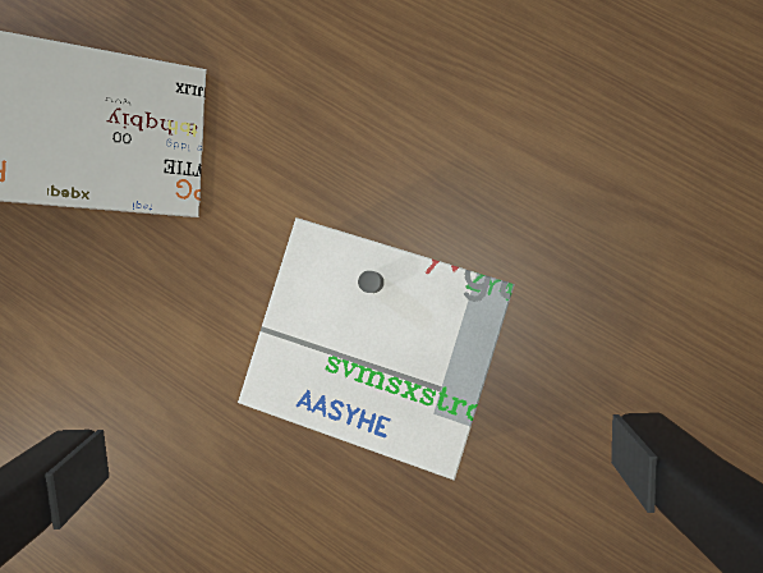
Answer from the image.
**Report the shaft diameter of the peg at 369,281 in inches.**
0.3

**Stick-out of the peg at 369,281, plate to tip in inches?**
0.3

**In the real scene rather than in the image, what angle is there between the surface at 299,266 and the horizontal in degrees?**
0

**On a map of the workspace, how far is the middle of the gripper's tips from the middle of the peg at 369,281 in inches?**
1.4

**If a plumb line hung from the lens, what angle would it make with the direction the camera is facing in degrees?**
9

